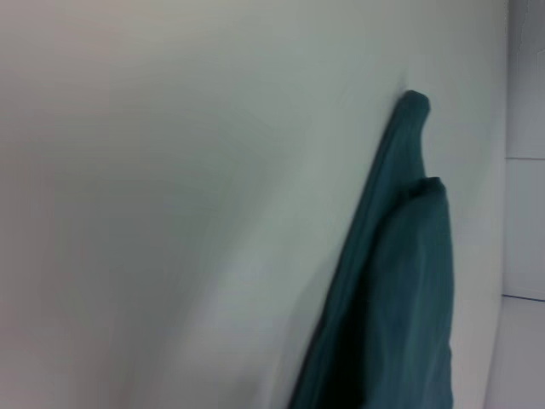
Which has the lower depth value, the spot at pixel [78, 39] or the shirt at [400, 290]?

In the depth comparison of the spot at pixel [78, 39] and the shirt at [400, 290], the closer one is the spot at pixel [78, 39].

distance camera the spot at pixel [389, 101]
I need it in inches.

The spot at pixel [389, 101] has a depth from the camera of 11.7 inches.

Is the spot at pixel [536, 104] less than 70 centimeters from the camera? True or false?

false

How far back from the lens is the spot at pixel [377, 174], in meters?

The depth of the spot at pixel [377, 174] is 0.278 meters.

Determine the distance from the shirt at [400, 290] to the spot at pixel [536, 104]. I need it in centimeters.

The straight-line distance between the shirt at [400, 290] and the spot at pixel [536, 104] is 80.4 centimeters.

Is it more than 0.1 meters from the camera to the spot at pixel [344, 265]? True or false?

true

